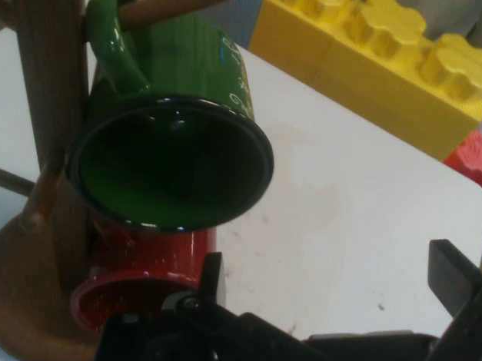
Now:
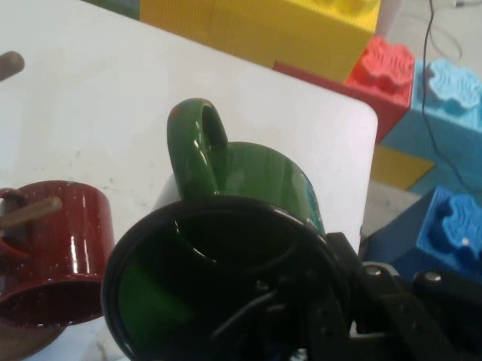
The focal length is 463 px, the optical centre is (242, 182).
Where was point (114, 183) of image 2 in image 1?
hidden
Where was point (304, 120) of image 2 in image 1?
[414, 185]
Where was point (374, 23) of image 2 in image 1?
[481, 113]
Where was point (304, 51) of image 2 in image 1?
[400, 128]
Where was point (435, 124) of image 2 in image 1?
out of view
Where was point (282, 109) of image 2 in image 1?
[392, 168]
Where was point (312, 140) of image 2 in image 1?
[421, 207]
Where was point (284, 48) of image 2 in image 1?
[380, 121]
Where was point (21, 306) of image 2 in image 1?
[103, 301]
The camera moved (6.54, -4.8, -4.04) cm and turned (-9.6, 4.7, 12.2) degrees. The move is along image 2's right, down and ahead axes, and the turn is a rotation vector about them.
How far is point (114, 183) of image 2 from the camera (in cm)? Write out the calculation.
Match in image 1: hidden, so can't triangulate
Depth ≈ 50.7 cm
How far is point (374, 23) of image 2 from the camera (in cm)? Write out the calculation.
Match in image 1: (481, 113)
Lens distortion: small
Corrected for the turn = (481, 113) rotated by (9.6, -4.7, -12.2) degrees = (417, -11)
Parallax in x = 417 - 374 = 43 px
Pixels from centre = 417 - 242 = 175 px
Depth = (focal length * move right - pixels from centre * move ahead) / parallax = (463 * 6.54 - 175 * (-4.04)) / 43 = (3028.02 - (-707)) / 43 = 3735.02 / 43 = 86.9 cm
